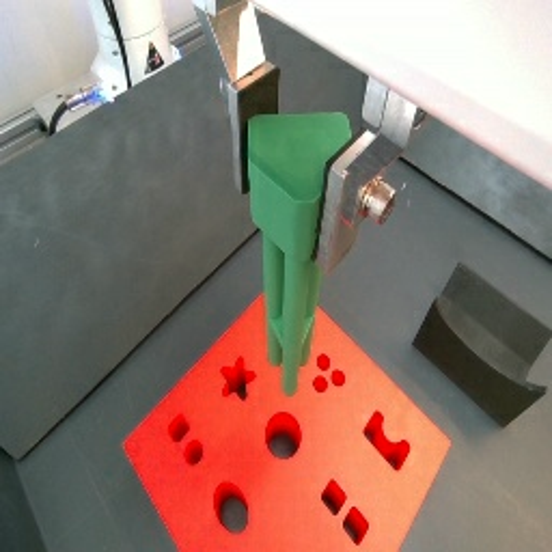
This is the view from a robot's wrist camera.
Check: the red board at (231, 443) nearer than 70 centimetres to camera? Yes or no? Yes.
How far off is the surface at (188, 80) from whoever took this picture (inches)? Around 16.7 inches.
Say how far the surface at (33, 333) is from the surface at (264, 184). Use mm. Just about 334 millimetres.
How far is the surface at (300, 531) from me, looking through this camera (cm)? I'd say 29.3 centimetres.
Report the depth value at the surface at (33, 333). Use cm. Roughly 34.9 centimetres from the viewpoint.
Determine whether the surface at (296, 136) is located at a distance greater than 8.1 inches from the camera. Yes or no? No.
